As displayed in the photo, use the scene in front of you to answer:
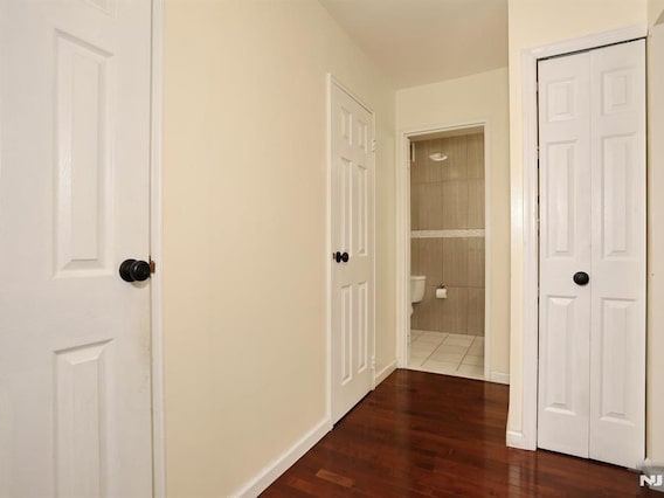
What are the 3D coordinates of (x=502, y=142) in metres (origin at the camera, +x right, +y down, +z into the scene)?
(1.39, -0.87, 2.97)

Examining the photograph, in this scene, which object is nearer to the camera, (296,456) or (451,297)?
(296,456)

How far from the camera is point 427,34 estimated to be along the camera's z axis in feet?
8.17

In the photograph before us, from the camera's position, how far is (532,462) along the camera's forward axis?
6.17 feet

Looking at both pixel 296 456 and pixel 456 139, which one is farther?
pixel 456 139

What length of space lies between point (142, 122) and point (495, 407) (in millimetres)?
2645

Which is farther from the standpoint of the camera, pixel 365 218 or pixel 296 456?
pixel 365 218

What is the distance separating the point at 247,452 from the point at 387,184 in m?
2.30

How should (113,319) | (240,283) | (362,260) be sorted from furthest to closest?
1. (362,260)
2. (240,283)
3. (113,319)

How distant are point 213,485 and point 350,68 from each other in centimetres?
250

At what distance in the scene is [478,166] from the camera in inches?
170

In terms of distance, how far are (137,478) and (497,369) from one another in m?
2.68

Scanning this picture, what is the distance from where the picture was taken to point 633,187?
1813mm

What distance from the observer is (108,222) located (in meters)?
1.09

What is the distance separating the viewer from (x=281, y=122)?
1.84 metres

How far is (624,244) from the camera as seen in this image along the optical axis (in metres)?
1.83

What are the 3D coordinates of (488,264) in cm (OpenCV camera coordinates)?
(130, 13, 303)

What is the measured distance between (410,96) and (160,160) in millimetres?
2687

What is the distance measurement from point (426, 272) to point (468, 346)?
106cm

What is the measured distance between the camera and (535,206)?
6.56ft

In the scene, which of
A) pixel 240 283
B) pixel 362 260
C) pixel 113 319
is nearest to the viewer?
pixel 113 319

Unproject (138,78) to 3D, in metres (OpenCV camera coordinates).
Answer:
(-0.61, -0.54, 1.17)

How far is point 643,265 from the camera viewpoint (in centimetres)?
179
